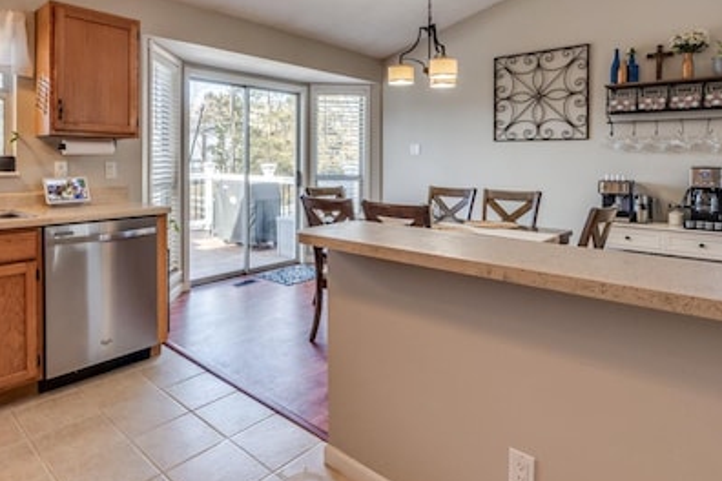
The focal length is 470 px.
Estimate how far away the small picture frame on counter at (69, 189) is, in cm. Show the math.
Edge pixels: (43, 192), (90, 190)
Actual size: about 29.4 cm
Size in the image = sqrt((90 - 43)^2 + (192 - 190)^2) = 47 px
Depth = focal length * actual size / size in the image = 470 * 29.4 / 47 = 294.0 cm
